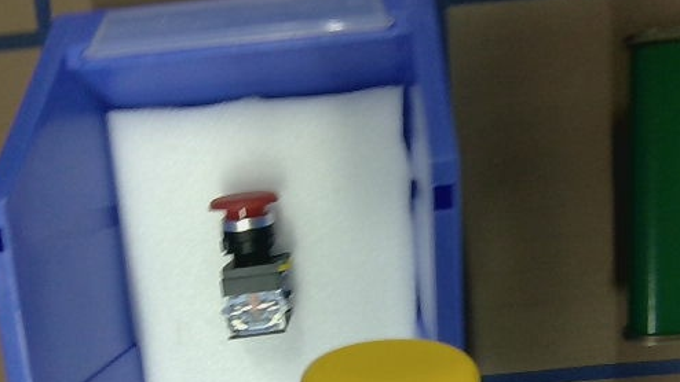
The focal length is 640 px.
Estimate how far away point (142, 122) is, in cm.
37.4
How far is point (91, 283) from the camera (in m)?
0.347
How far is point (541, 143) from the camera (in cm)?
39.3
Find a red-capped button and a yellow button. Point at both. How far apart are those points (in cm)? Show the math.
Red-capped button: pixel (241, 205), depth ≈ 35.3 cm
Yellow button: pixel (387, 379), depth ≈ 14.8 cm
Gap across the image ≈ 9.5 cm
Depth gap = 35.3 − 14.8 = 20.5 cm
Distance = √(gap across the image² + depth gap²) = √(9.5² + 20.5²) = 22.6 cm
